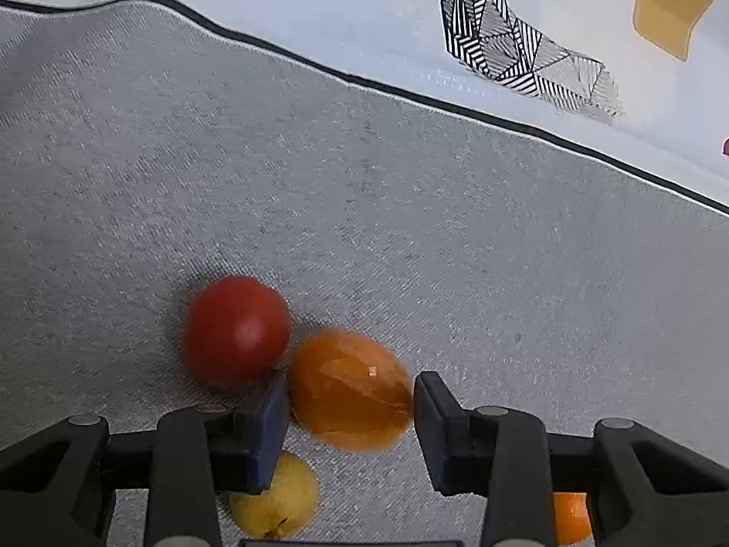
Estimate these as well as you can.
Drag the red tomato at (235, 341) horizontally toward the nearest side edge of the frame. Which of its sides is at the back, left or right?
Right

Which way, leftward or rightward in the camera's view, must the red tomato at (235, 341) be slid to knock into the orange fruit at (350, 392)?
Rightward

